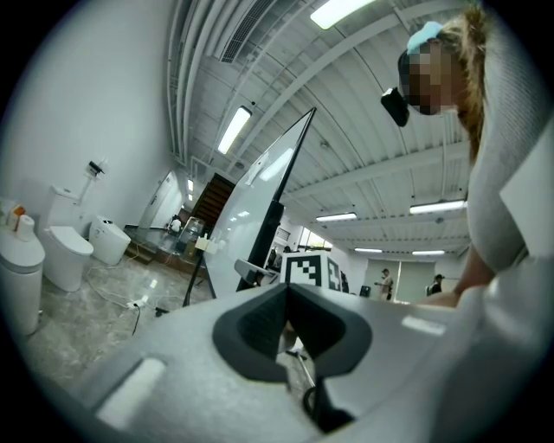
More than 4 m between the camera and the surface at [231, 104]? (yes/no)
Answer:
no
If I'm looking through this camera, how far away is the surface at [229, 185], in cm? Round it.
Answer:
~383 cm
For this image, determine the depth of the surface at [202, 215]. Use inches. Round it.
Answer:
~152 in
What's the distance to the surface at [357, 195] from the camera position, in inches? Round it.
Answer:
~102 in
